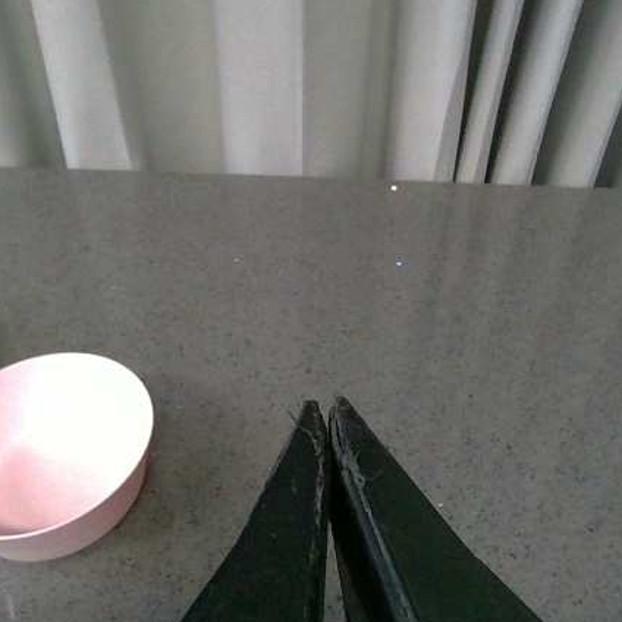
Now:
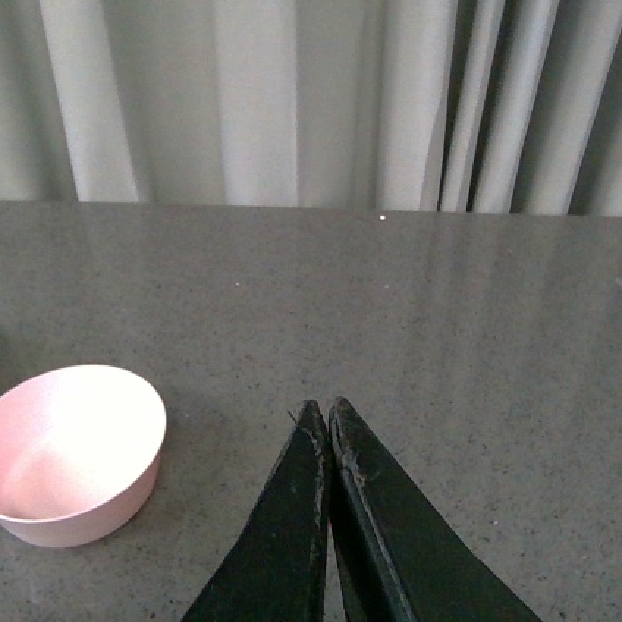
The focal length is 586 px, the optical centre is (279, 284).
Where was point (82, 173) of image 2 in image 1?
[71, 138]
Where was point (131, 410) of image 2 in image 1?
[114, 403]
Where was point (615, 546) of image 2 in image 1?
out of view
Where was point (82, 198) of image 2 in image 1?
[71, 165]
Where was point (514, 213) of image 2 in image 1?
[536, 185]
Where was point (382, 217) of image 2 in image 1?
[393, 188]
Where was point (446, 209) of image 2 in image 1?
[463, 179]
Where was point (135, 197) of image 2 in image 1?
[127, 163]
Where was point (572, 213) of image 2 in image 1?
[600, 185]
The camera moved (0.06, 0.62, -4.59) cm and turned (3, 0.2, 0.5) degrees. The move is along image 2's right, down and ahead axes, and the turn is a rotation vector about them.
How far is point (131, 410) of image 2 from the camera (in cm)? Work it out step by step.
In image 1: (114, 403)
Lens distortion: small
With the camera's turn undone = (114, 403) rotated by (-3, -0.2, -0.5) degrees = (111, 437)
Disparity in y = 437 - 410 = 27 px
Pixels from centre = 437 - 284 = 153 px
Depth = (focal length * move down - pixels from centre * move ahead) / disparity = (586 * 0.62 - 153 * (-4.59)) / 27 = (363.32 - (-702.27)) / 27 = 1065.59 / 27 = 39.5 cm
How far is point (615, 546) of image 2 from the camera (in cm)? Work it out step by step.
In image 1: out of view, so can't triangulate
Depth: about 33.6 cm
